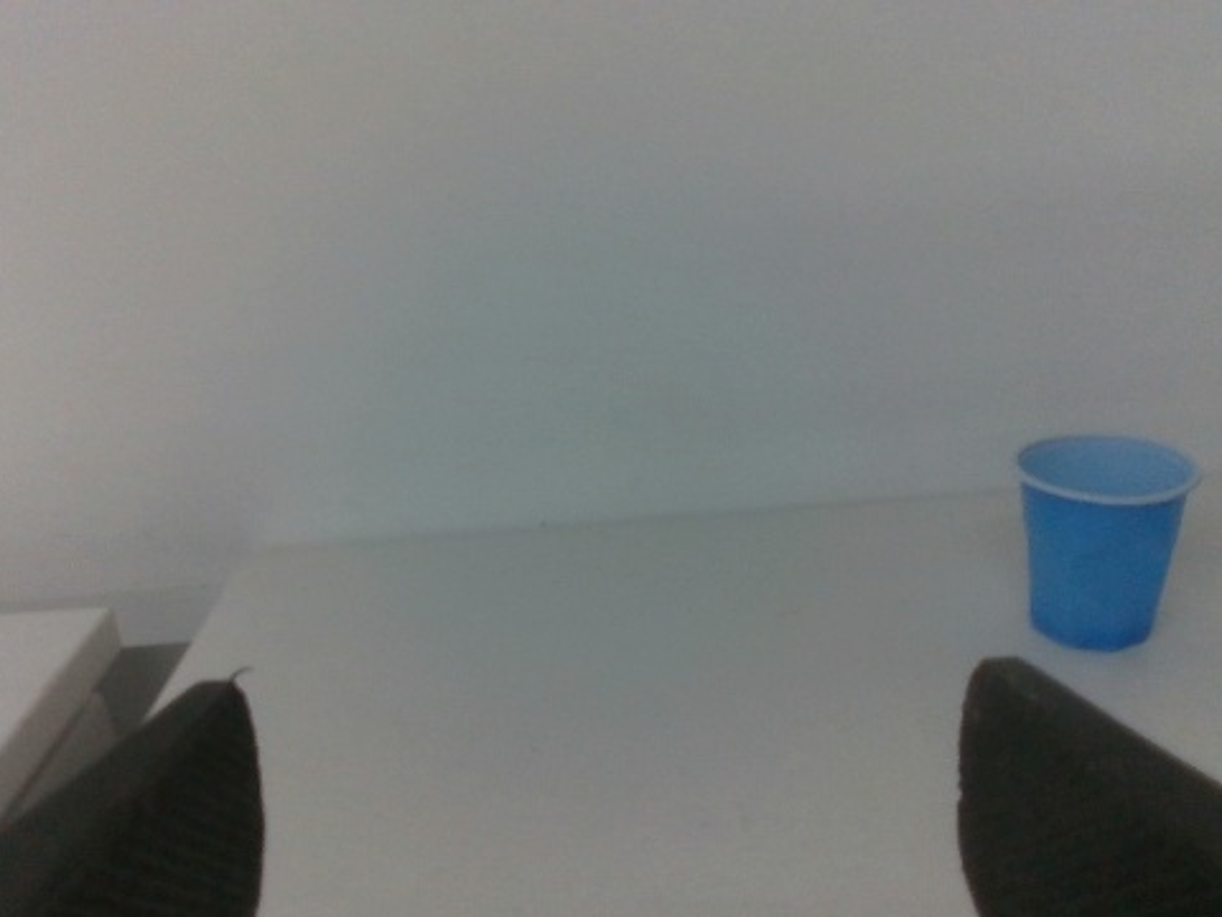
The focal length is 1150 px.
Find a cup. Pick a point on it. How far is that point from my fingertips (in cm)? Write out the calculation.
Where the fingertips would meet: pixel (621, 741), depth ≈ 11.9 cm
Cup: pixel (1090, 582), depth ≈ 48.1 cm
Forward = object depth − fingertip depth = 48.1 − 11.9 = 36.2 cm
Right of the fingertips ≈ 20.6 cm
Down from the fingertips ≈ 2.0 cm
Total distance = √(forward² + right² + down²) = √(36.2² + 20.6² + 2.0²) = 41.7 cm
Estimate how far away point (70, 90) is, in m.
0.570
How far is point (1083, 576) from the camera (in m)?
0.482
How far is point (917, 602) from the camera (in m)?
0.547
